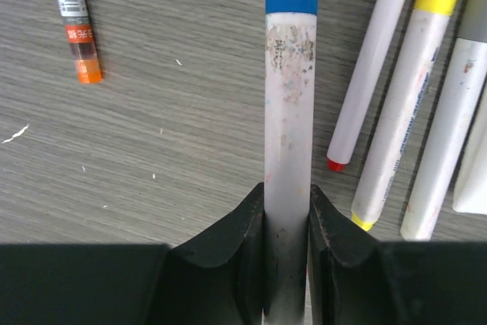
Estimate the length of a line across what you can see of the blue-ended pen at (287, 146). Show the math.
True size ≈ 1.5 cm
Opposite edges: (265, 146), (312, 146)
Size in pixels = 312 − 265 = 47 px
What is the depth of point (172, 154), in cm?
16.5
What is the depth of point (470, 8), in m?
0.111
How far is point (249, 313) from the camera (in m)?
0.090
